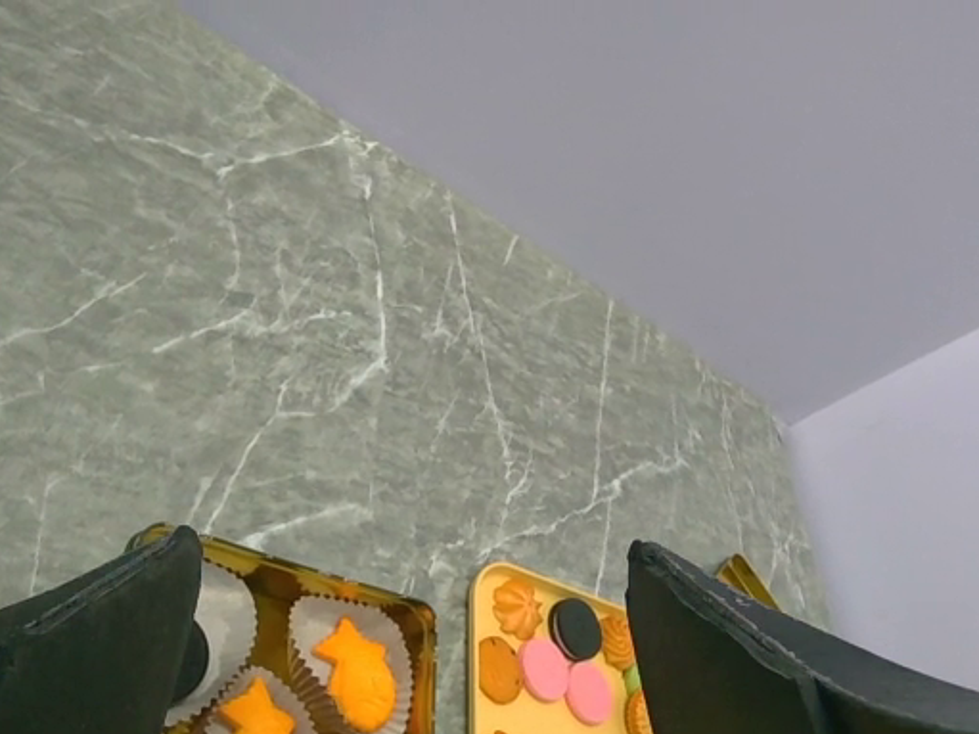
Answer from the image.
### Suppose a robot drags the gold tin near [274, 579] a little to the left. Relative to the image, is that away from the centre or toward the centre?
Away from the centre.

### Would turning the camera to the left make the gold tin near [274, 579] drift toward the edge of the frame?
No.

